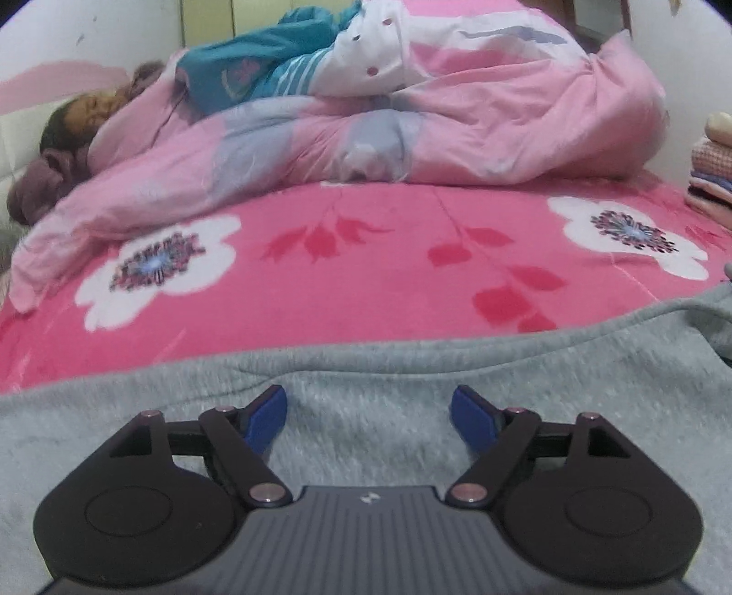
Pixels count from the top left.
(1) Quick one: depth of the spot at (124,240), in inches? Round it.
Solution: 16 in
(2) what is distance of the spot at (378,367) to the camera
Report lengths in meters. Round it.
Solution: 0.15 m
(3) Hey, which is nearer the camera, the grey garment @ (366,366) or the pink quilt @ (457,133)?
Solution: The grey garment
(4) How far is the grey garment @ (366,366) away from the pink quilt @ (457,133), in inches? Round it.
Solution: 19 in
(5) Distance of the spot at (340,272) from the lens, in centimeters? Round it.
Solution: 29 cm
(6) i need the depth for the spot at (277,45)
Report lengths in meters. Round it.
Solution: 0.53 m
